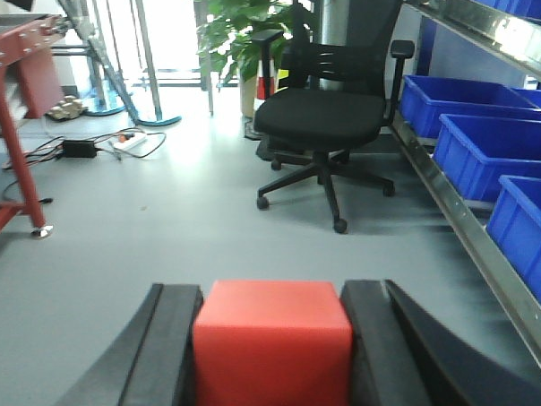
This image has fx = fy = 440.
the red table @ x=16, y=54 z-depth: 157cm
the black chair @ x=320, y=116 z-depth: 172cm
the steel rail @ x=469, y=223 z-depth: 131cm
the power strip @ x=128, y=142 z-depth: 253cm
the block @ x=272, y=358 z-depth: 9cm
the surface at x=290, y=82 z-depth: 209cm
